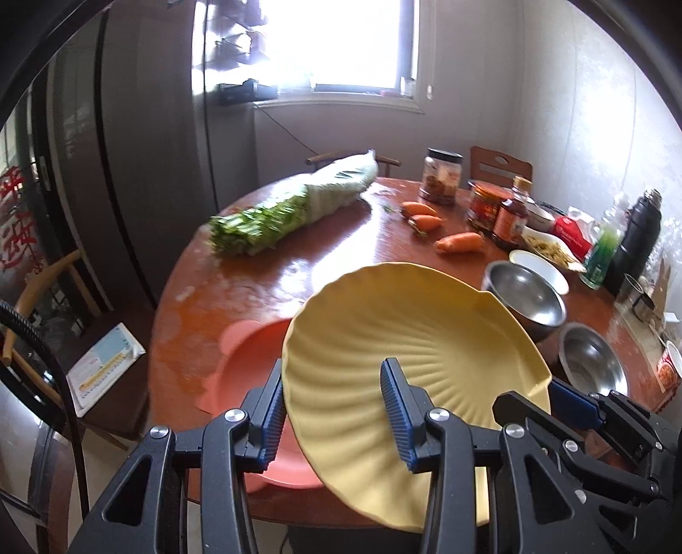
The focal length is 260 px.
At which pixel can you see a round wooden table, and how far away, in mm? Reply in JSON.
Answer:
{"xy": [273, 272], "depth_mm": 356}

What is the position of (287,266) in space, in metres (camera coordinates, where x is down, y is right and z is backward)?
(-0.045, -0.072, -0.368)

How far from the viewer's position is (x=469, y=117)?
3.630 feet

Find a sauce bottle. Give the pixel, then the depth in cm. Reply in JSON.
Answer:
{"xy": [511, 219], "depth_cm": 41.6}

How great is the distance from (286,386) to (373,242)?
0.366 meters

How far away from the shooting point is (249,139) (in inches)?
43.04

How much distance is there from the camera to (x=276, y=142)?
1229mm

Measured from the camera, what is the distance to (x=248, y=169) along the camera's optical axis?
1169mm

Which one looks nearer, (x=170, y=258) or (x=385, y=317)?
(x=385, y=317)

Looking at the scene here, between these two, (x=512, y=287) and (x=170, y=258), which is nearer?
(x=512, y=287)

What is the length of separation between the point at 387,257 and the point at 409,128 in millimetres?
1227

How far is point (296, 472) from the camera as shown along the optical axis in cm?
14.9

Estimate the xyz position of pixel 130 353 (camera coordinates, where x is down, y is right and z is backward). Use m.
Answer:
(0.160, -0.606, -0.574)

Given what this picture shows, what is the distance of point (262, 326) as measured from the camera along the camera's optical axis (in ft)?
0.787

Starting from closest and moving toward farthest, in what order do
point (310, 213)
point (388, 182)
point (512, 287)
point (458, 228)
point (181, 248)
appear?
1. point (512, 287)
2. point (310, 213)
3. point (458, 228)
4. point (388, 182)
5. point (181, 248)

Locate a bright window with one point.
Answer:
[341,46]

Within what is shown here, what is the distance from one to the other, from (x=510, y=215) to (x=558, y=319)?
0.902 feet

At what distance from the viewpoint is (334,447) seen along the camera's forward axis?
0.093 m

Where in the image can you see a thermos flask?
(637, 238)

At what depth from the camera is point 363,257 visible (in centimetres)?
39.5

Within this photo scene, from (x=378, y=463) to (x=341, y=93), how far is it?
150.7cm
